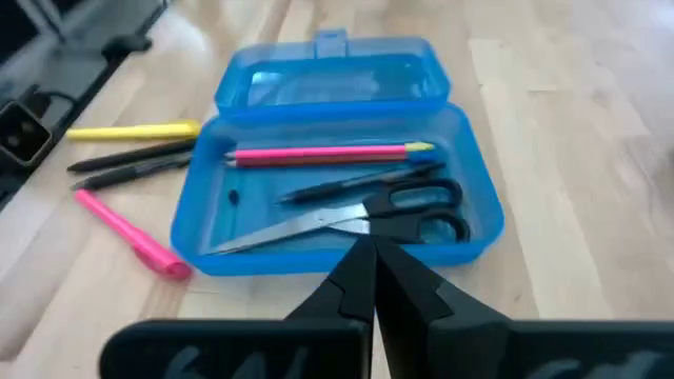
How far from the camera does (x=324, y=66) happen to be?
1.209 ft

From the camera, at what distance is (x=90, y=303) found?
22.9 centimetres

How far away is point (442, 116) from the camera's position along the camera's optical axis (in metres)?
0.287

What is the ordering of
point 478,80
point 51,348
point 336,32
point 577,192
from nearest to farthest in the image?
point 51,348
point 577,192
point 478,80
point 336,32

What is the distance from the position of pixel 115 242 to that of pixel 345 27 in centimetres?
34.4

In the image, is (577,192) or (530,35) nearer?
(577,192)

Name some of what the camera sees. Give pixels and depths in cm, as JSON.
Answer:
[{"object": "black pen", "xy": [345, 185], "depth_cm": 26.5}, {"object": "pink pencil", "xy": [315, 153], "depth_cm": 28.6}]

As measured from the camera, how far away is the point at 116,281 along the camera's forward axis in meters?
0.237

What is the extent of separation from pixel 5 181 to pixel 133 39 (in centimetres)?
22.0

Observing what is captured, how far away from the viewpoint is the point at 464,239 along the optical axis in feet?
0.761

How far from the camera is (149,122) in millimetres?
335

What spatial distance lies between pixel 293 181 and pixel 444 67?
0.212 m

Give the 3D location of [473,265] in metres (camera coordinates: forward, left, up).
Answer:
(0.228, -0.089, -0.050)

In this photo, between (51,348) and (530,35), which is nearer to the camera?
(51,348)

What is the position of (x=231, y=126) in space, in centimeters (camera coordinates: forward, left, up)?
(28.9, 9.2, 5.4)

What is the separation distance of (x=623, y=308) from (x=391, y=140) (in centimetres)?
19.6

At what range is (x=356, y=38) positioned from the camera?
0.379 m

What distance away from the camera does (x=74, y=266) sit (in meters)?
0.245
